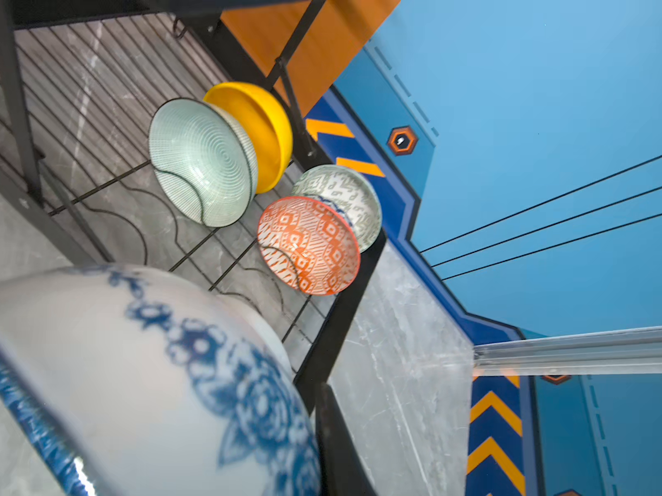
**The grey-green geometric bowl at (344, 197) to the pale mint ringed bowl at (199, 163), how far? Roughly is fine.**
7 inches

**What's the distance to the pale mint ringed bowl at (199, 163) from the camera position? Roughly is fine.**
11 inches

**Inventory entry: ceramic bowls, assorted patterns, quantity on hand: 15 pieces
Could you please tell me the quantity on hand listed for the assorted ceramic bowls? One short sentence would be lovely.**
The quantity on hand is 15 pieces.

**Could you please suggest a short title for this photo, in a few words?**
Colorful bowls on a wire rack

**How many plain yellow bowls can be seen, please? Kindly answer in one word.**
One

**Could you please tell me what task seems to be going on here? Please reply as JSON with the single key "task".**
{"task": "placing or picking up bowls at a dish rack"}

